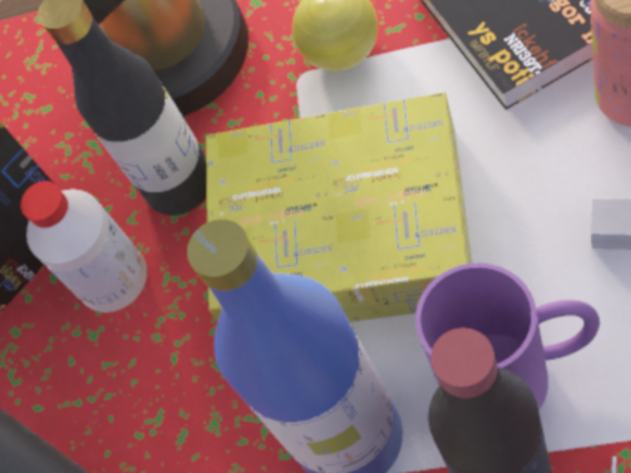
1. What is the Euclidean distance between point (x=31, y=264) and the ball at pixel (x=335, y=27)? Round it.
30 cm
2. How far away does the ball at pixel (x=335, y=27) sit from the point where this was shot? Round it.
90 cm
3. Camera distance of point (x=539, y=432)? Round it.
66 cm
4. the depth at point (x=332, y=195)? Round it.
84 cm
5. Report the depth value at the bottle at pixel (x=488, y=430). Round it.
63 cm
6. Distance between point (x=332, y=195) and the bottle at pixel (x=488, y=430) please
Round it.
26 cm
7. I'm trying to figure out how much farther back point (x=31, y=264) is than point (x=415, y=275). Any idea? Round it.
13 cm
